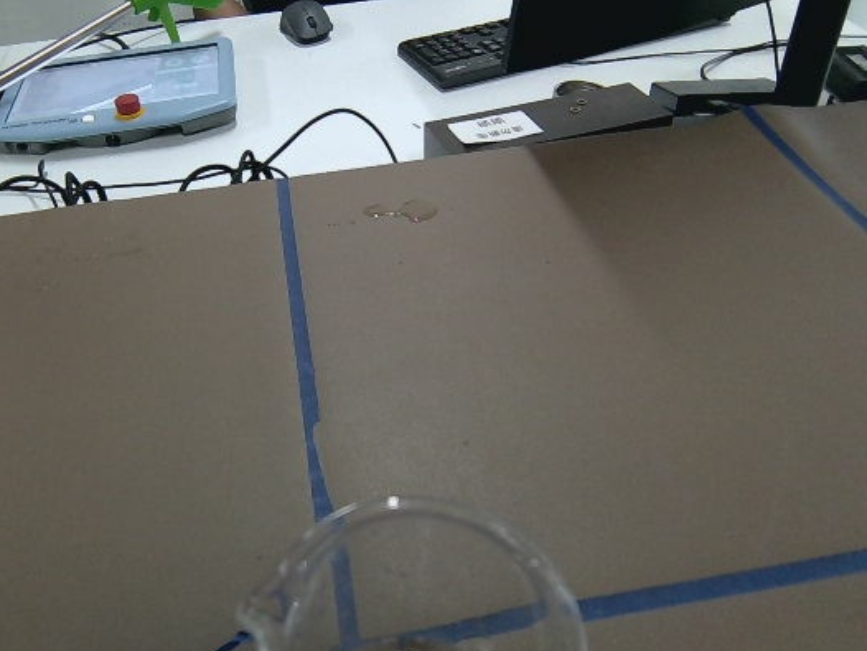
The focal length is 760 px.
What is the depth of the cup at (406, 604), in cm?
32.0
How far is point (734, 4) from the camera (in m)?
0.726
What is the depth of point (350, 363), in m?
0.462
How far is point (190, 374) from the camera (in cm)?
46.4
